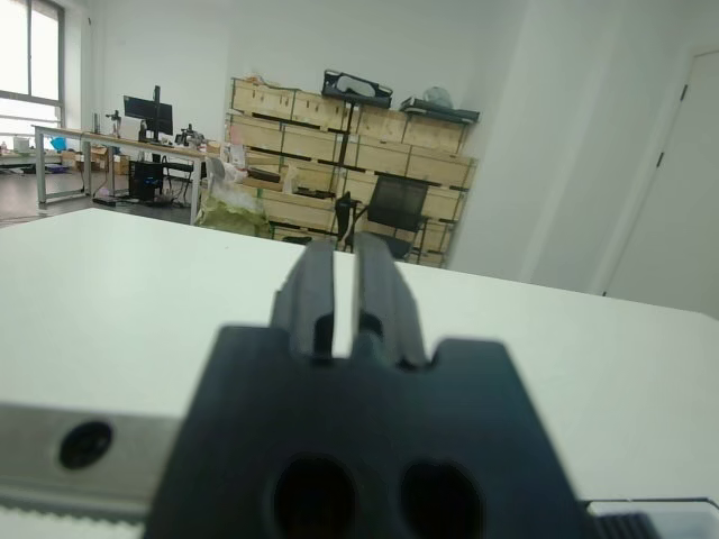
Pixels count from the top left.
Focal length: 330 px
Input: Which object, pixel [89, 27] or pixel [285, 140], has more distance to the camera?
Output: pixel [89, 27]
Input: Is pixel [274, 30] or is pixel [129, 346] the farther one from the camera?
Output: pixel [274, 30]
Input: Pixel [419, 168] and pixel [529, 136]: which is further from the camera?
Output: pixel [419, 168]
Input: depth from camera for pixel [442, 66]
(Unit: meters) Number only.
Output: 2.82
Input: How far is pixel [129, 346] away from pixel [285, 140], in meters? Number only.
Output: 2.96
